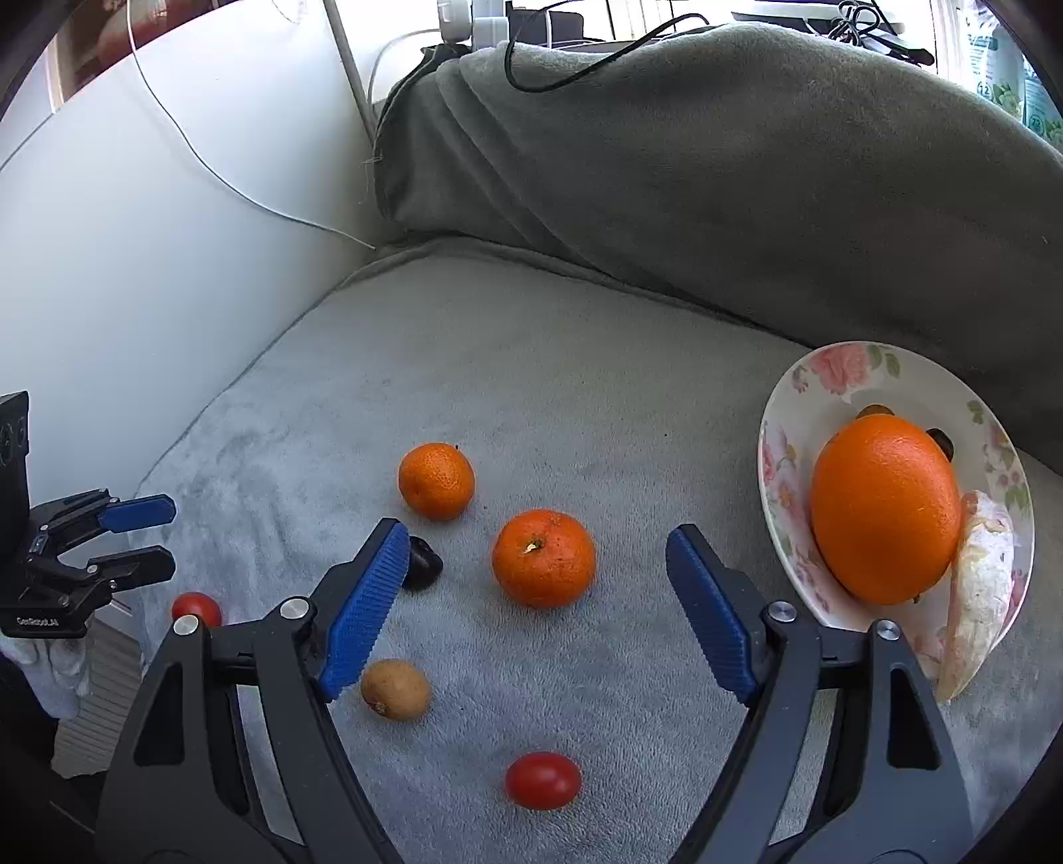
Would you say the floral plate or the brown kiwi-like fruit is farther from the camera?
floral plate
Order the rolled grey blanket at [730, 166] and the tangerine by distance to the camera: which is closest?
tangerine
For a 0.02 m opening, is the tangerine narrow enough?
no
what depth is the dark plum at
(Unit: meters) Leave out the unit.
0.165
